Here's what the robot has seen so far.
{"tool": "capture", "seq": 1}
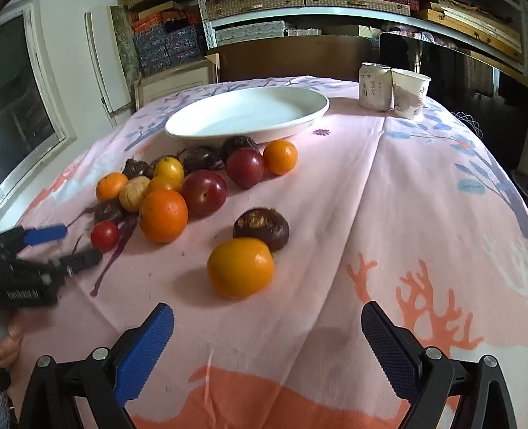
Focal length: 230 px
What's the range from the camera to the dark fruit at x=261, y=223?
The range from the camera to the dark fruit at x=261, y=223 is 16.6 centimeters.

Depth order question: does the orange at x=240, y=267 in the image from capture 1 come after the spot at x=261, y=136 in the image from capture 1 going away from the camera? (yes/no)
no

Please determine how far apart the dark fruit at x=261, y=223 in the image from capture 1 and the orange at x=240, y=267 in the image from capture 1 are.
A straight line from the dark fruit at x=261, y=223 in the image from capture 1 to the orange at x=240, y=267 in the image from capture 1 would be 4.5 centimeters long.

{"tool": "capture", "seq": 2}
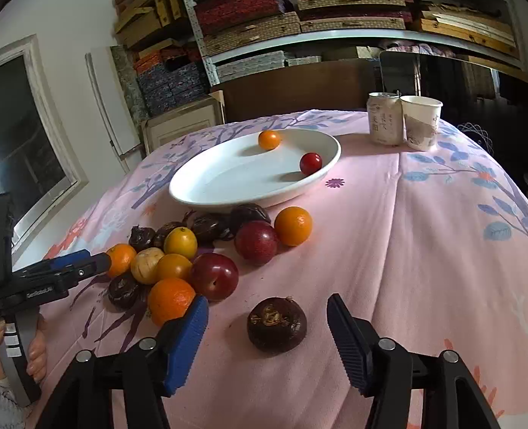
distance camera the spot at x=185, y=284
The spot at x=185, y=284 sits 16.8 centimeters from the camera.

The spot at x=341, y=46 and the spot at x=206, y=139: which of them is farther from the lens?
For the spot at x=341, y=46 versus the spot at x=206, y=139, the deeper object is the spot at x=341, y=46.

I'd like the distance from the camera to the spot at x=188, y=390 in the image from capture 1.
Along the camera's viewing axis, the spot at x=188, y=390 in the image from capture 1 is 9.7 centimeters out.

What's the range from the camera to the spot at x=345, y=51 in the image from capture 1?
The spot at x=345, y=51 in the image from capture 1 sits 91.6 centimeters from the camera.

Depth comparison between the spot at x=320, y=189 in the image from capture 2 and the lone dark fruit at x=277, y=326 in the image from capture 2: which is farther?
Of the spot at x=320, y=189 in the image from capture 2 and the lone dark fruit at x=277, y=326 in the image from capture 2, the more remote from the camera is the spot at x=320, y=189 in the image from capture 2.

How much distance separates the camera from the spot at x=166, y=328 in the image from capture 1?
The distance from the camera to the spot at x=166, y=328 in the image from capture 1 is 9.6 centimeters.

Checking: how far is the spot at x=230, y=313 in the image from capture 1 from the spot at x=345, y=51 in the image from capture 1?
Measured in 3D, the distance from the spot at x=230, y=313 in the image from capture 1 to the spot at x=345, y=51 in the image from capture 1 is 125.7 centimeters.

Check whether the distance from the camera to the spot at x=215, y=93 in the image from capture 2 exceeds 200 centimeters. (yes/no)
no

